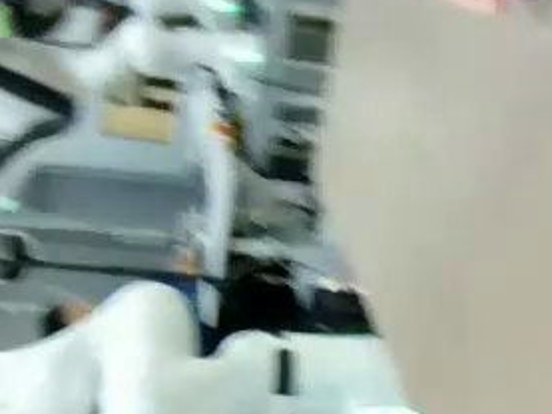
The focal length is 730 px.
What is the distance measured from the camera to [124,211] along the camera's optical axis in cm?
572.1

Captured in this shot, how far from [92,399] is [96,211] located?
505.4 centimetres

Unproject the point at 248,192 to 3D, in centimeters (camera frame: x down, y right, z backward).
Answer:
(-5.1, -9.0, -242.6)

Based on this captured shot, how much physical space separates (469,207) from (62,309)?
2.617 meters

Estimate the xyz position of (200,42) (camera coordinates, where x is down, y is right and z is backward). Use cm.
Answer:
(-50.8, -22.3, -219.3)

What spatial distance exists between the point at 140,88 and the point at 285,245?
1112 mm

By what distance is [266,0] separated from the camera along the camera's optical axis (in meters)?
2.172

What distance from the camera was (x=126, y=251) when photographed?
5349 millimetres

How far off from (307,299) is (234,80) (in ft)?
2.577

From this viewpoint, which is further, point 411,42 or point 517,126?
point 411,42

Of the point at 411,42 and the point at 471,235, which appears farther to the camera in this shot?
the point at 411,42

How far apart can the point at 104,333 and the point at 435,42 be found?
1.648 ft

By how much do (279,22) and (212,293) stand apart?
0.894 metres

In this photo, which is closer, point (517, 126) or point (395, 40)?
point (517, 126)

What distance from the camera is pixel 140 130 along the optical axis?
325.6 centimetres

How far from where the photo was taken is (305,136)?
226.1cm

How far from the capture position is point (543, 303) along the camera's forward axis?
39.4 centimetres

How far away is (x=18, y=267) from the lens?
228.0 cm

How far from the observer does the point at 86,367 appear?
2.625ft

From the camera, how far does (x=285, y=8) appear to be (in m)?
2.129

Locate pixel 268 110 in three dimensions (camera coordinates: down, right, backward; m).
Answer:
(-0.287, -0.019, -2.144)
